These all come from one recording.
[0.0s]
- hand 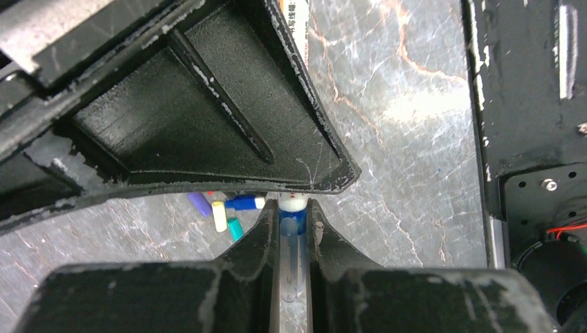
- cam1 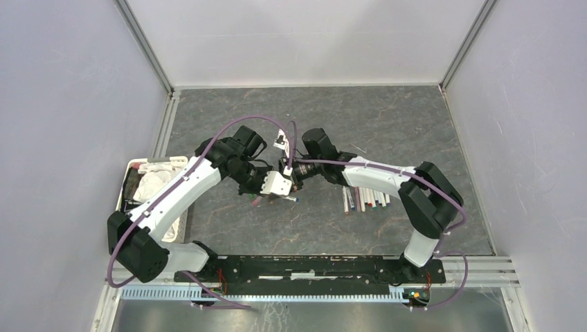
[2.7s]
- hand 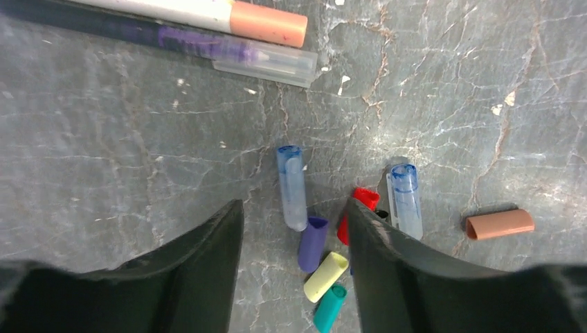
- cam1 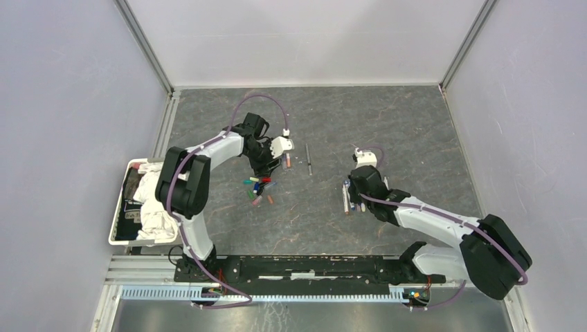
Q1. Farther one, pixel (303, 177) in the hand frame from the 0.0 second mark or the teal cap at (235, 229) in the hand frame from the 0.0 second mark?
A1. teal cap at (235, 229) in the hand frame from the 0.0 second mark

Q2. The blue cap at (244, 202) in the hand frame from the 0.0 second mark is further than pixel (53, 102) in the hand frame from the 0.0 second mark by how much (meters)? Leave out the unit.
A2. 0.242

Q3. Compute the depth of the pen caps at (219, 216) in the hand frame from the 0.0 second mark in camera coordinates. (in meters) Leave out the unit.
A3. 0.315

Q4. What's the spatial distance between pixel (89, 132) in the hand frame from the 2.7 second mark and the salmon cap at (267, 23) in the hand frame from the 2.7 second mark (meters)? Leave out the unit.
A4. 0.101

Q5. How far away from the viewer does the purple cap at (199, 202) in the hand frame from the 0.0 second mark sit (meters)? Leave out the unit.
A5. 0.311

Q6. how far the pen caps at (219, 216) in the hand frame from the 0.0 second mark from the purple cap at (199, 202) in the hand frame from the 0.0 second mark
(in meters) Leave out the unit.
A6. 0.025

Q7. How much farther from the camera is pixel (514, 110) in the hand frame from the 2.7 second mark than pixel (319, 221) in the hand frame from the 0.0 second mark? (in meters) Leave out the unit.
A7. 0.032

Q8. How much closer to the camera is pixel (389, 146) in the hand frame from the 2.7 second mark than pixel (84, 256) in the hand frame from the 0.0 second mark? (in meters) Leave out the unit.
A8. 0.217

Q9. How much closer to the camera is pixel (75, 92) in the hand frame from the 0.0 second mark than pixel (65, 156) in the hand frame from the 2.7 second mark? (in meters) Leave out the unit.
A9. 0.088

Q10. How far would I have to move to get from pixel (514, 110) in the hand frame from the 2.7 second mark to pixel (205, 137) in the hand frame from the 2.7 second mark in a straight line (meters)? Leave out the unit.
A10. 0.149

